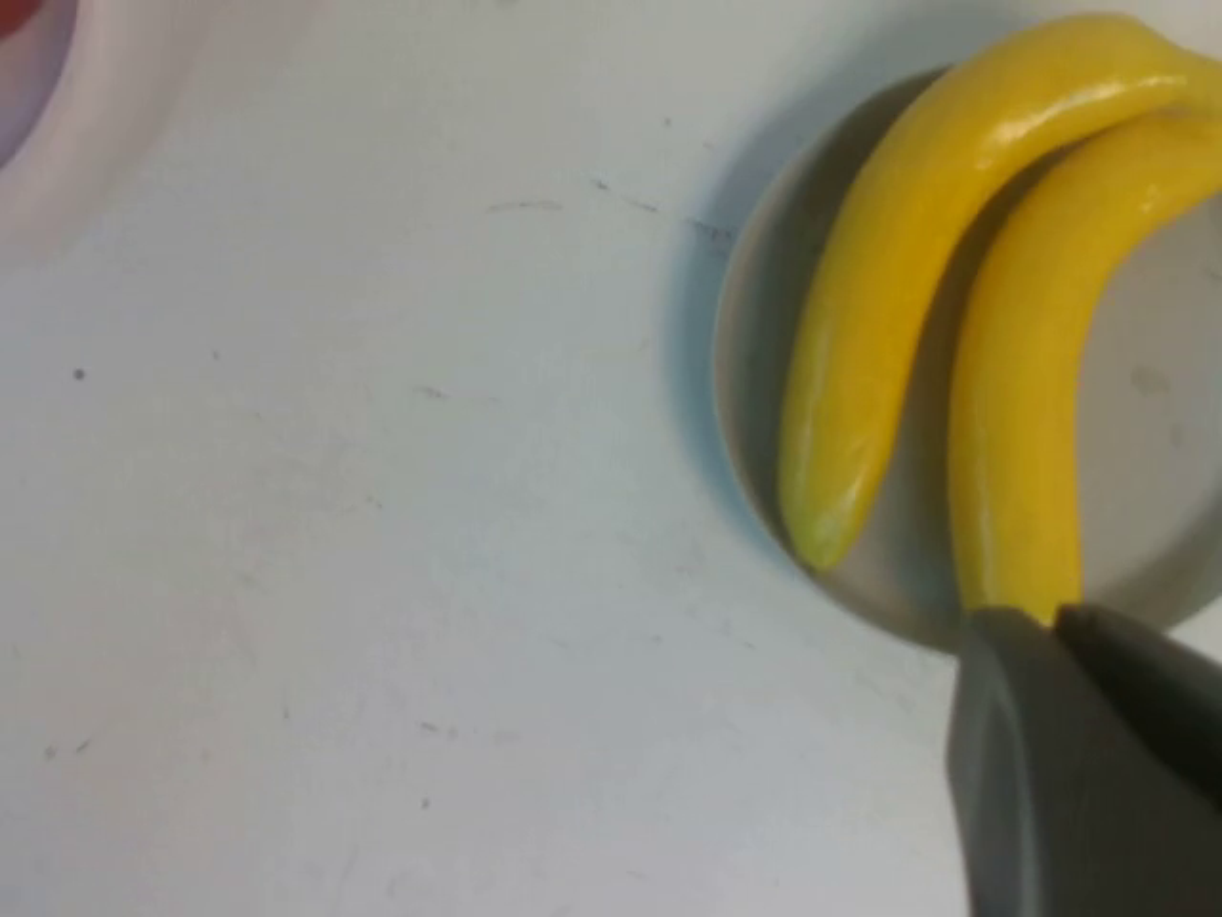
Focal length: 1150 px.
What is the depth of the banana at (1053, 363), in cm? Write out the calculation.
True size ≈ 15.6 cm
Edges: (969, 608), (1138, 119)
Apparent size = √((1138 - 969)² + (608 - 119)²) = 517 px
Depth = focal length × true size / apparent size = 1150 × 15.6 / 517 = 34.7 cm
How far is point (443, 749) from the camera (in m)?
0.385
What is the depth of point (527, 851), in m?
0.380
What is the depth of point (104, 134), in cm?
39.8
